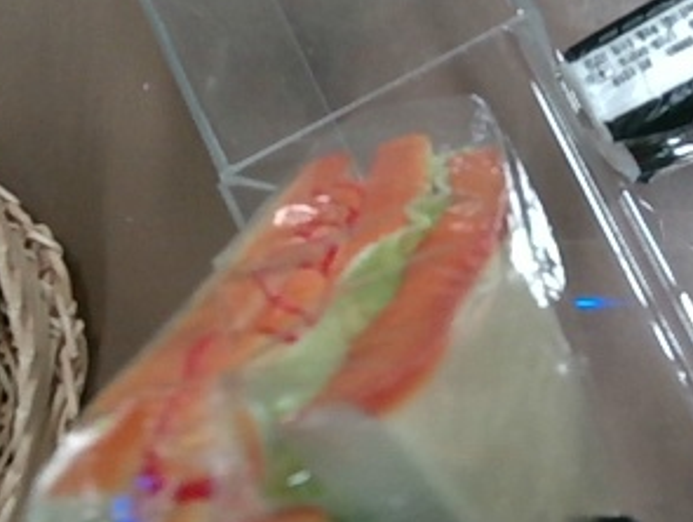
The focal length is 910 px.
Q1. Depth check: is the spot at <369, 151> in front of the spot at <400, 62> from the camera's point of view?
A1. Yes.

Q2. Determine the distance from the spot at <299, 506> to the spot at <400, 62>. No need to be exact.
A2. 261 mm.

Q3. How far from the camera would you say the spot at <69, 316> is? No need to be exact.
A3. 352 mm.

